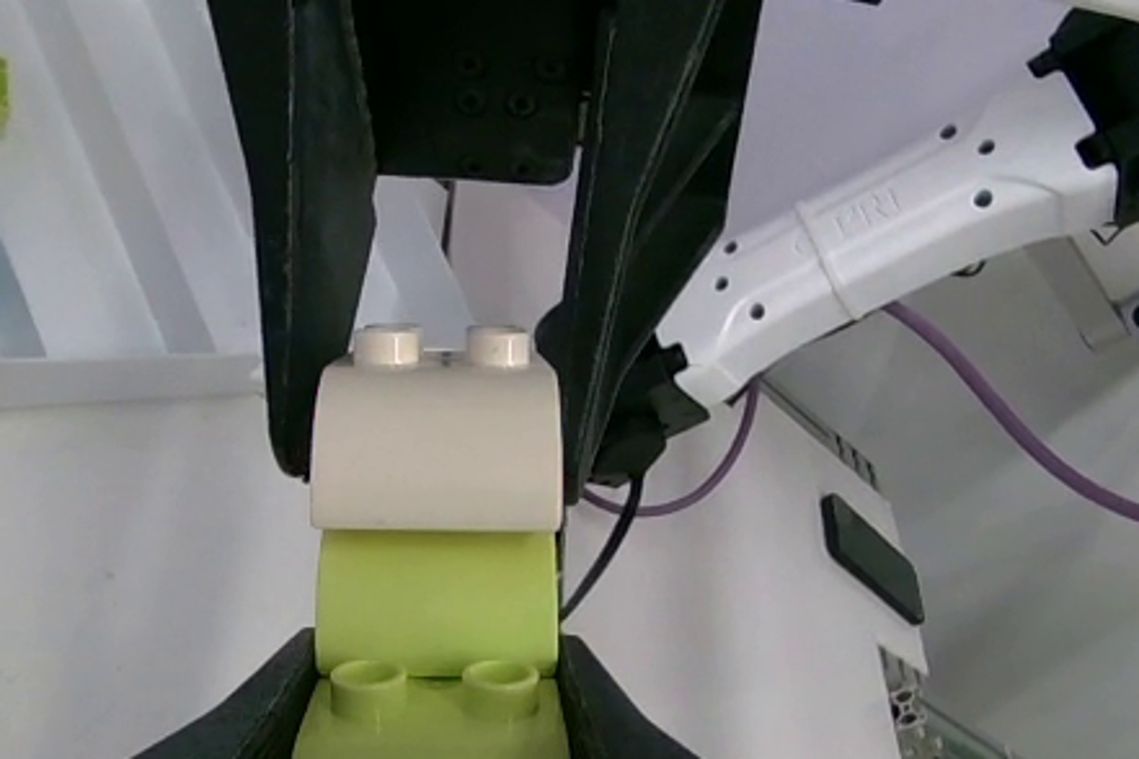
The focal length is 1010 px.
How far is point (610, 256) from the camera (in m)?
0.159
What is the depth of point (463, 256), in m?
0.686
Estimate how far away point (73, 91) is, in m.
0.485
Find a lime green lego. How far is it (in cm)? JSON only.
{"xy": [424, 602], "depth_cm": 13.0}
